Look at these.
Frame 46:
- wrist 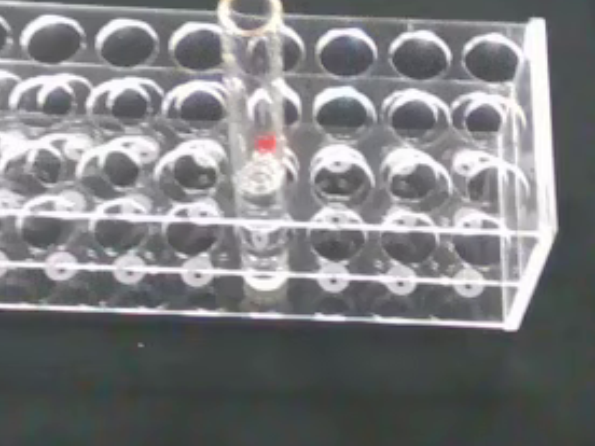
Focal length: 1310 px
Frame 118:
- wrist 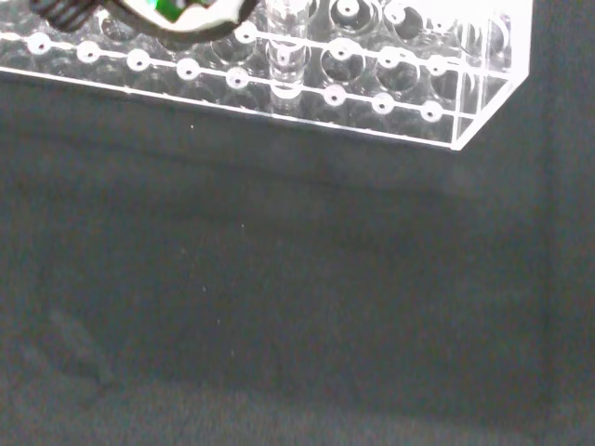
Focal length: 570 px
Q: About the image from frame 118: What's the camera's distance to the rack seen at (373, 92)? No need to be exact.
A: 268 millimetres
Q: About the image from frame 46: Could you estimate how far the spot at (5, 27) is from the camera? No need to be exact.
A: 434 millimetres
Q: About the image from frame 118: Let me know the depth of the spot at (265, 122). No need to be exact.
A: 277 millimetres
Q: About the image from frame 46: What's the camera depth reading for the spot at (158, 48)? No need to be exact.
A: 436 millimetres
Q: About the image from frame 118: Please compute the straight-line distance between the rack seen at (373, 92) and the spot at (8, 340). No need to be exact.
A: 196 millimetres
